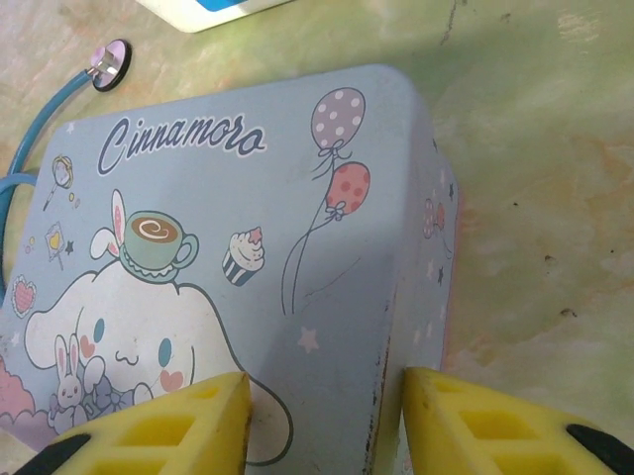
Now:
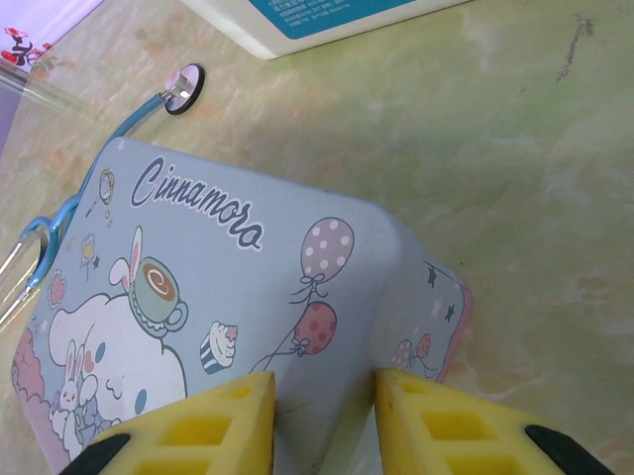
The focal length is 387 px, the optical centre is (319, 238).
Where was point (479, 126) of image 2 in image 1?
hidden
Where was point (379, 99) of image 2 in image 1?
[295, 67]
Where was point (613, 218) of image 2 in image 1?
[482, 158]
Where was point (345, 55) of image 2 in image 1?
[263, 27]
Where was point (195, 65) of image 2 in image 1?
[121, 41]
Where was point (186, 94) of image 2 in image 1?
[114, 70]
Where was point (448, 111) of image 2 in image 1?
hidden
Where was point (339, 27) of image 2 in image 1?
out of view
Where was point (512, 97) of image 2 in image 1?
[405, 60]
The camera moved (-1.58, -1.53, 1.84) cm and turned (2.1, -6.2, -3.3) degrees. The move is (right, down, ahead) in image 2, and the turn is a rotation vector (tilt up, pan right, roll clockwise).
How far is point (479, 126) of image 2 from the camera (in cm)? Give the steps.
Same point in image 1: hidden, so can't triangulate
Depth ≈ 16.3 cm
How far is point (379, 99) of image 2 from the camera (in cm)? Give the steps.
Same point in image 1: (295, 67)
Lens distortion: small
Without the rotation = (295, 67) rotated by (-2.1, 6.2, 3.3) degrees = (346, 84)
Disparity in x = 346 - 379 = -33 px
Pixels from centre = 346 - 319 = 27 px
Depth = (focal length · move right - pixels from centre · move ahead) / disparity = (387 · (-1.58) - 27 · 1.84) / (-33) = (-611.46 - 49.68) / (-33) = -661.14 / (-33) = 20.0 cm
